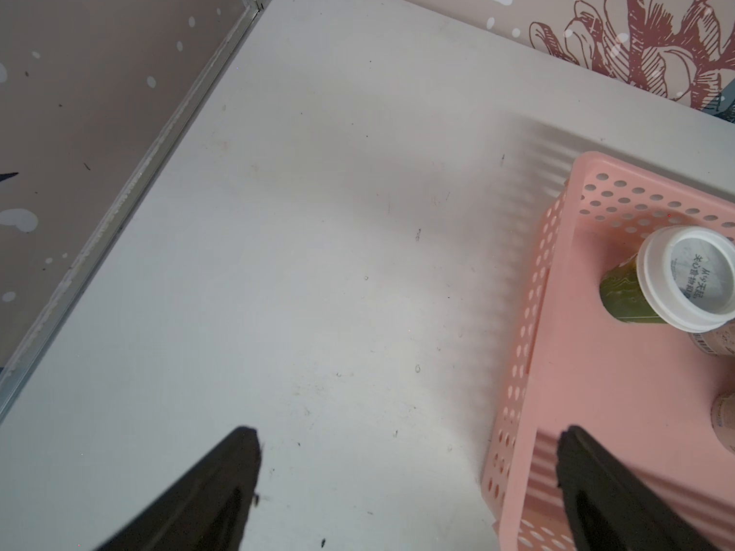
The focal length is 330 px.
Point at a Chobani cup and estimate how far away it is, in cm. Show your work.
Location: (681, 283)
Edge pixels: (669, 323), (685, 227)
Size in the image = √((685 - 669)² + (323 - 227)²) = 97 px
Real size ≈ 6.5 cm
Depth = focal length × real size / size in the image = 330 × 6.5 / 97 = 22.1 cm
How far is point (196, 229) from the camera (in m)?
0.286
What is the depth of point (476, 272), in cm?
29.6
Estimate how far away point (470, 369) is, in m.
0.273
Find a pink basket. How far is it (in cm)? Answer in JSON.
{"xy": [625, 380], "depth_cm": 27.9}
